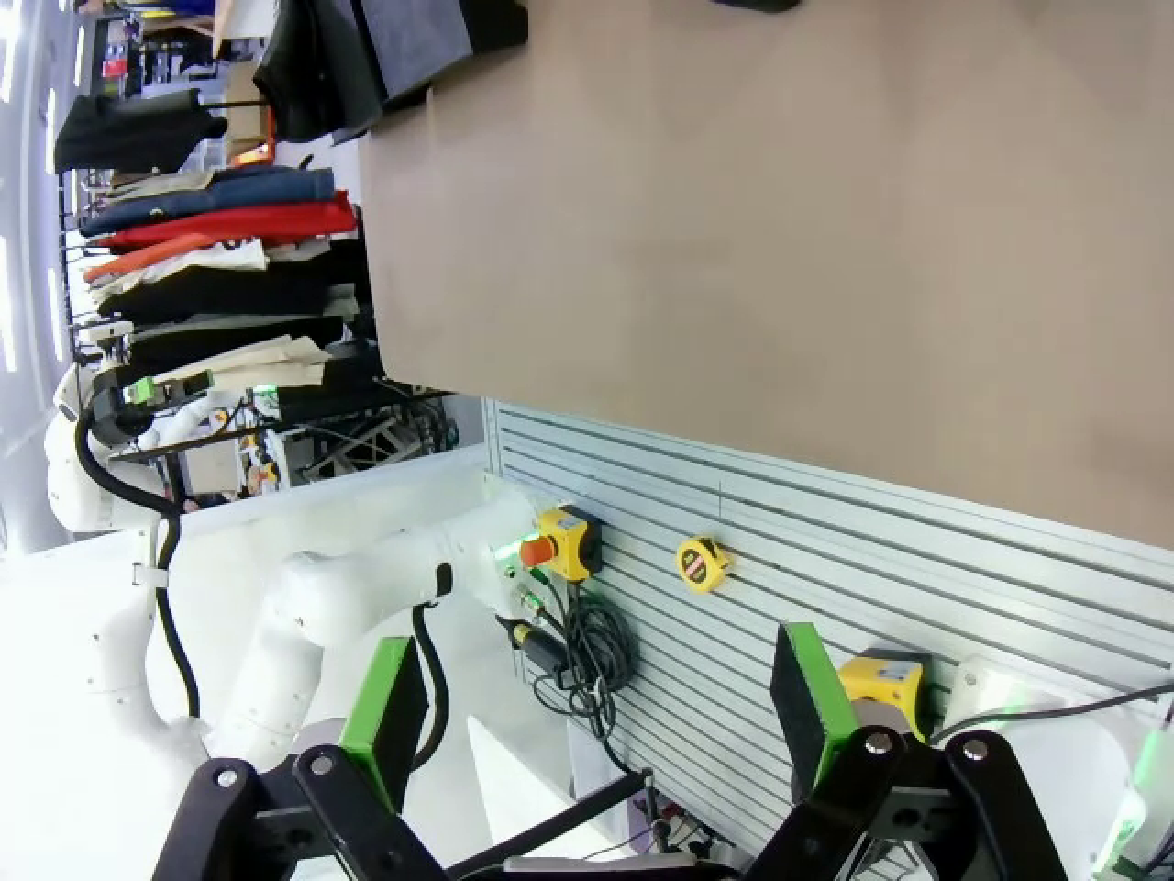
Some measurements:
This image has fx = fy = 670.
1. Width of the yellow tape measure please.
About 6.0 centimetres, judging by the image.
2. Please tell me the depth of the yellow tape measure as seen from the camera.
That's 71.1 centimetres.
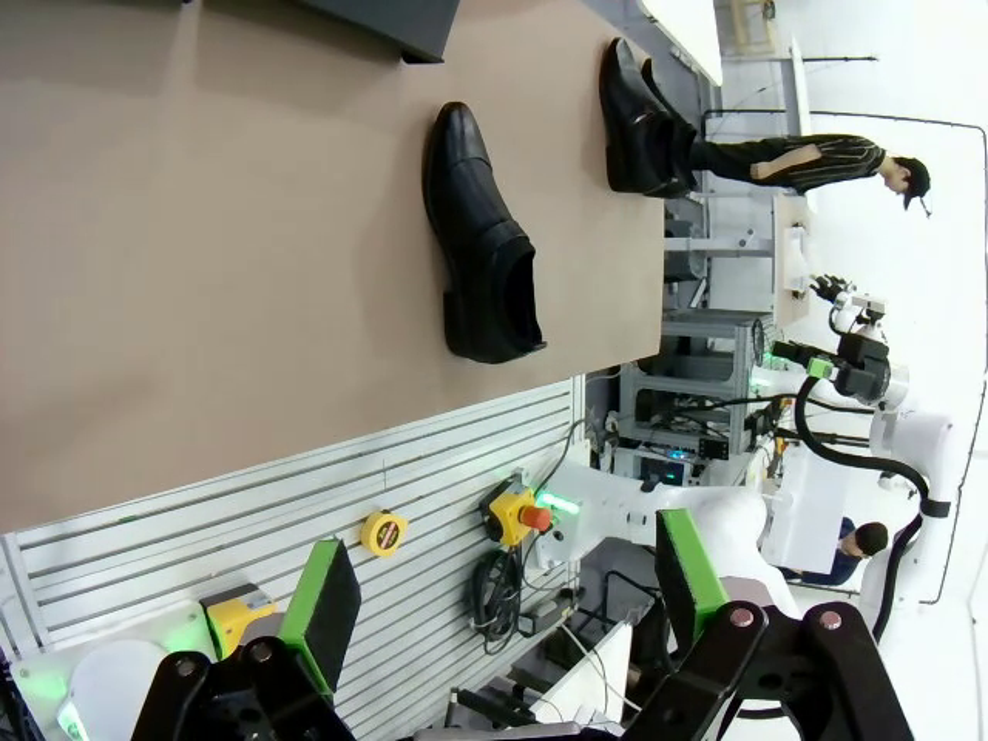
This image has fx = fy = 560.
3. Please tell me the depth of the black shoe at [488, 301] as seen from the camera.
That's 53.7 centimetres.
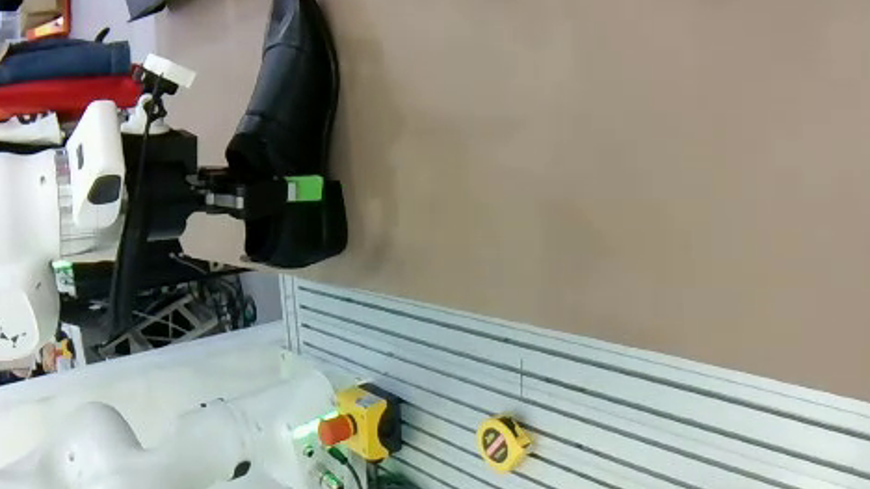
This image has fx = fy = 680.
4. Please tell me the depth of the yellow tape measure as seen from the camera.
That's 71.4 centimetres.
